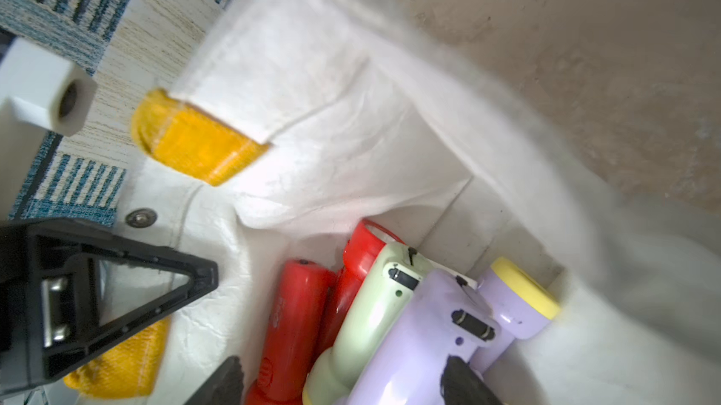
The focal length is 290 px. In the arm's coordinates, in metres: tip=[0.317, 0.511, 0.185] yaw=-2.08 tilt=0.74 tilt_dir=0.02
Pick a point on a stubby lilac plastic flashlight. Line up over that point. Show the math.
Stubby lilac plastic flashlight: at (407, 360)
Where the gripper would land: (388, 343)
Offset right in the picture ≈ 0.010 m
Offset up in the picture ≈ -0.005 m
Picture right, in the arm's axes = (cos(yaw), sin(yaw)) = (cos(-2.08), sin(-2.08)) = (-0.487, -0.873)
Picture up, in the arm's axes = (-sin(yaw), cos(yaw)) = (0.873, -0.487)
Move = offset right * picture right + offset up * picture up = 0.010 * (-0.487, -0.873) + (-0.005) * (0.873, -0.487) = (-0.009, -0.006) m
New position = tip + move = (0.317, 0.511) + (-0.009, -0.006) = (0.308, 0.505) m
Distance to move = sqrt((-0.009)^2 + (-0.006)^2) = 0.011 m
Lined up to begin with (within 0.02 m)? 0.011 < 0.02, so yes
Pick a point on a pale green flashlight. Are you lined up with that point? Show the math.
Pale green flashlight: at (363, 314)
Where the gripper would land: (388, 343)
Offset right in the picture ≈ -0.022 m
Offset up in the picture ≈ 0.007 m
Picture right, in the arm's axes = (cos(yaw), sin(yaw)) = (cos(-2.08), sin(-2.08)) = (-0.487, -0.873)
Picture up, in the arm's axes = (-sin(yaw), cos(yaw)) = (0.873, -0.487)
Move = offset right * picture right + offset up * picture up = -0.022 * (-0.487, -0.873) + 0.007 * (0.873, -0.487) = (0.017, 0.016) m
New position = tip + move = (0.317, 0.511) + (0.017, 0.016) = (0.334, 0.527) m
Distance to move = sqrt(0.017^2 + 0.016^2) = 0.023 m
Lined up (within 0.02 m)? 0.023 >= 0.02, so no
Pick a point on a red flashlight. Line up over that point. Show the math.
Red flashlight: at (289, 337)
Where the gripper would land: (388, 343)
Offset right in the picture ≈ -0.080 m
Offset up in the picture ≈ -0.011 m (as if seen from straight overhead; perspective puts the point's pixel above the landing spot)
Picture right, in the arm's axes = (cos(yaw), sin(yaw)) = (cos(-2.08), sin(-2.08)) = (-0.487, -0.873)
Picture up, in the arm's axes = (-sin(yaw), cos(yaw)) = (0.873, -0.487)
Move = offset right * picture right + offset up * picture up = -0.080 * (-0.487, -0.873) + (-0.011) * (0.873, -0.487) = (0.029, 0.075) m
New position = tip + move = (0.317, 0.511) + (0.029, 0.075) = (0.346, 0.586) m
Distance to move = sqrt(0.029^2 + 0.075^2) = 0.080 m
Lined up to begin with (within 0.02 m)? 0.080 >= 0.02, so no
